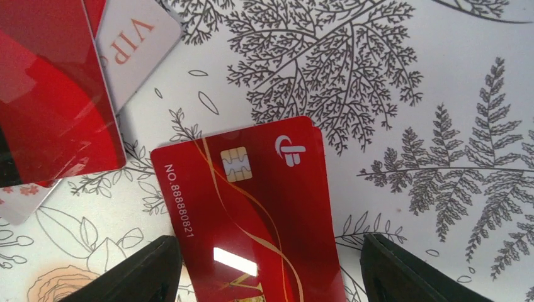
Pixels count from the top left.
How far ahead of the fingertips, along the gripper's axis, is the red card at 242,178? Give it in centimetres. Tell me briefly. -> About 0.6cm along the axis.
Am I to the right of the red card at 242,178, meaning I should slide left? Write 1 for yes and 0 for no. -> 1
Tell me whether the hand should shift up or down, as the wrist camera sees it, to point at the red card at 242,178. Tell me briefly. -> Direction: up.
